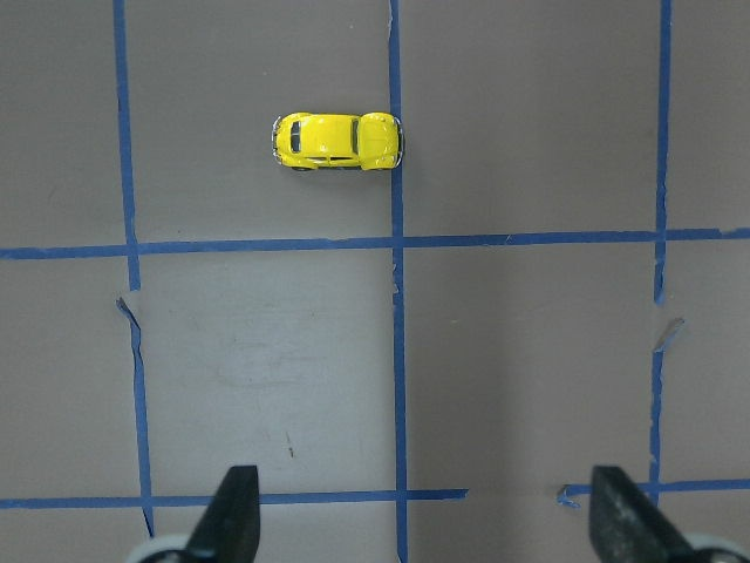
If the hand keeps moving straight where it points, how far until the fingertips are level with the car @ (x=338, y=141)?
around 304 millimetres
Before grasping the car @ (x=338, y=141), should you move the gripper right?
no
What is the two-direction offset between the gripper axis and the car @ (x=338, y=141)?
left by 46 millimetres and up by 144 millimetres
